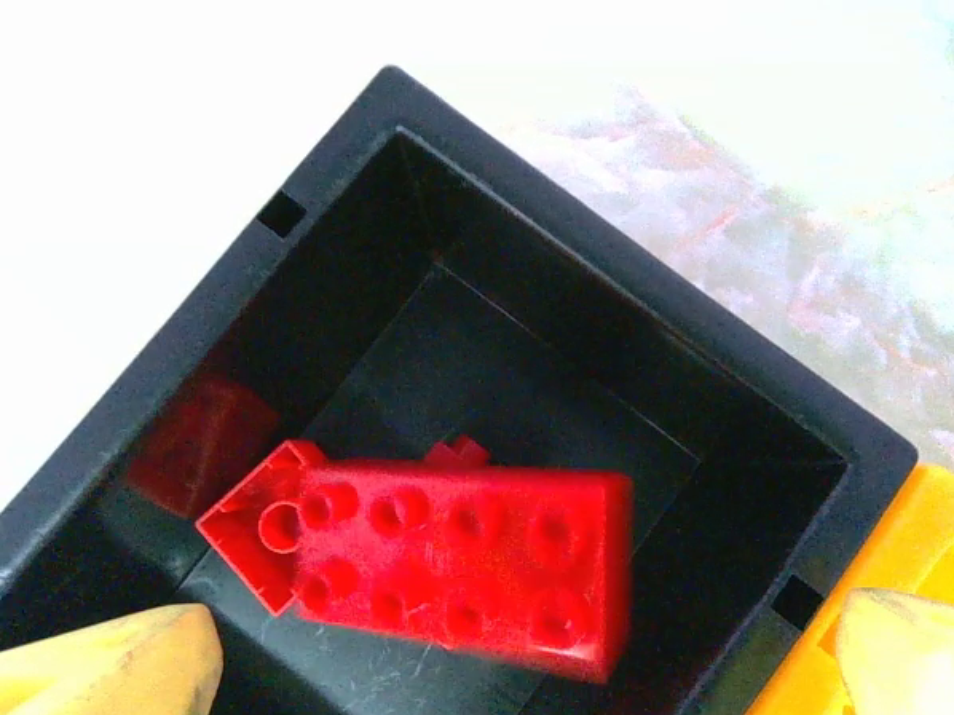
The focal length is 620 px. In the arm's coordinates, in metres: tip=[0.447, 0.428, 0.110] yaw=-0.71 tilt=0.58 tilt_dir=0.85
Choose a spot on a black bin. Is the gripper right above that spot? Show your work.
Black bin: pixel (798, 431)
Where the gripper would land: (524, 591)
Offset right in the image ~ 0.050 m
Offset up in the image ~ 0.030 m
Image right, in the arm's axes = (cos(yaw), sin(yaw)) = (cos(-0.71), sin(-0.71)) = (0.758, -0.652)
Image up, in the arm's axes = (-sin(yaw), cos(yaw)) = (0.652, 0.758)
Move = offset right * image right + offset up * image up = 0.050 * (0.758, -0.652) + 0.030 * (0.652, 0.758) = (0.057, -0.010) m
Goal = tip + move = (0.447, 0.428) + (0.057, -0.010) = (0.504, 0.418) m
Distance to move = sqrt(0.057**2 + (-0.010)**2) = 0.058 m
Lined up (within 0.02 m)? 0.058 >= 0.02, so no
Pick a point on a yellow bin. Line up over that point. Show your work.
Yellow bin: pixel (910, 543)
Where the gripper would land: (524, 591)
Offset right in the image ~ 0.067 m
Offset up in the image ~ 0.010 m
Image right, in the arm's axes = (cos(yaw), sin(yaw)) = (cos(-0.71), sin(-0.71)) = (0.758, -0.652)
Image up, in the arm's axes = (-sin(yaw), cos(yaw)) = (0.652, 0.758)
Move = offset right * image right + offset up * image up = 0.067 * (0.758, -0.652) + 0.010 * (0.652, 0.758) = (0.057, -0.036) m
Goal = tip + move = (0.447, 0.428) + (0.057, -0.036) = (0.504, 0.392) m
Distance to move = sqrt(0.057**2 + (-0.036)**2) = 0.067 m
Lined up before moving (within 0.02 m)? 0.067 >= 0.02, so no
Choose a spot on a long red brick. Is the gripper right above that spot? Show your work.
Long red brick: pixel (463, 559)
Where the gripper would land: (524, 591)
Offset right in the image ~ -0.012 m
Offset up in the image ~ 0.007 m
Image right, in the arm's axes = (cos(yaw), sin(yaw)) = (cos(-0.71), sin(-0.71)) = (0.758, -0.652)
Image up, in the arm's axes = (-sin(yaw), cos(yaw)) = (0.652, 0.758)
Move = offset right * image right + offset up * image up = -0.012 * (0.758, -0.652) + 0.007 * (0.652, 0.758) = (-0.005, 0.013) m
Goal = tip + move = (0.447, 0.428) + (-0.005, 0.013) = (0.442, 0.441) m
Distance to move = sqrt((-0.005)**2 + 0.013**2) = 0.014 m
Lined up (within 0.02 m)? 0.014 < 0.02, so yes
